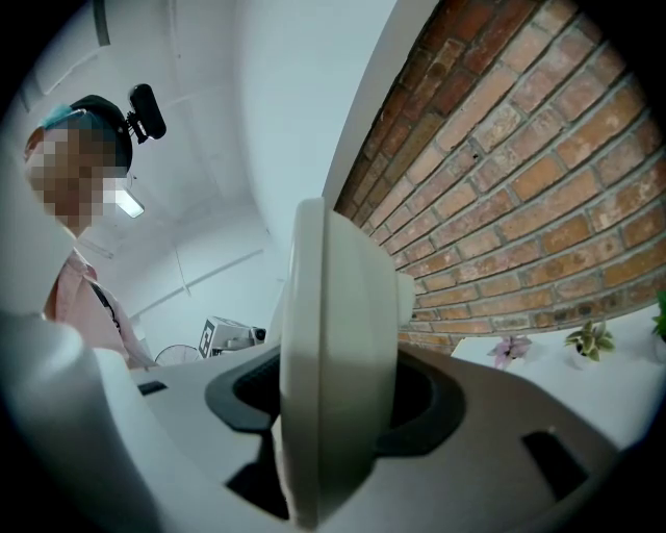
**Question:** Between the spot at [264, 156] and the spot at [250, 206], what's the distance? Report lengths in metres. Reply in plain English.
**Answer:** About 1.67 meters apart.

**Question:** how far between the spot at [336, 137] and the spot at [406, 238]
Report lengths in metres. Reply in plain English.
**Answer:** I'd say 0.36 meters.

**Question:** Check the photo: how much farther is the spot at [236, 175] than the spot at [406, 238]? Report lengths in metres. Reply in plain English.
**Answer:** The gap is 1.37 meters.

